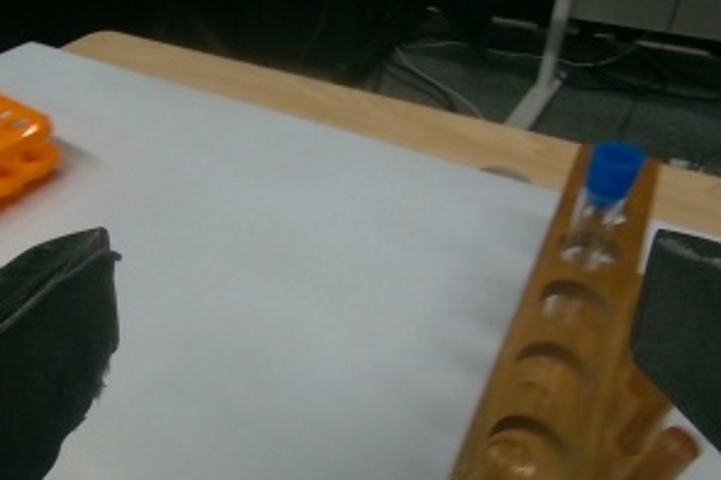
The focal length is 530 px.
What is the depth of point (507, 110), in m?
1.64
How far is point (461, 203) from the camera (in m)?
0.36
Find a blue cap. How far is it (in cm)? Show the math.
Position in the image: (617, 157)
Edge pixels: (606, 205), (621, 143)
Apparent size = sqrt((621 - 606)^2 + (205 - 143)^2) = 64 px
True size ≈ 2.2 cm
Depth = focal length * true size / apparent size = 530 * 2.2 / 64 = 18.2 cm
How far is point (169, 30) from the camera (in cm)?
162.5
